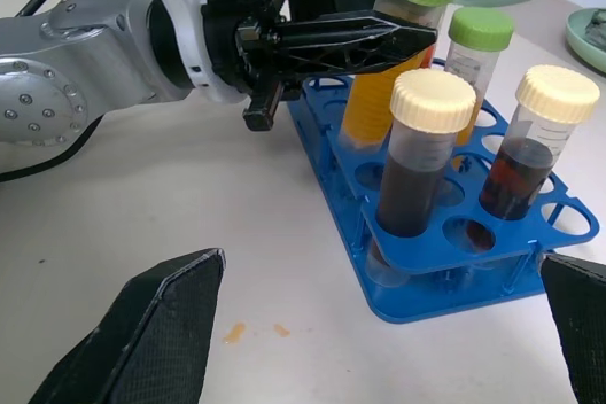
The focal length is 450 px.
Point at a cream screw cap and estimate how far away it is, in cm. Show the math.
Pixel: (433, 101)
Endpoints: (393, 89), (471, 113)
Span in the image = √((471 - 393)² + (113 - 89)²) = 82 px
Real span ≈ 3.3 cm
Depth = focal length · real span / span in the image = 450 · 3.3 / 82 = 18.1 cm
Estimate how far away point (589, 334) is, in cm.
8.1
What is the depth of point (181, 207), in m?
0.286
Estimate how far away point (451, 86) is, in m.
0.187
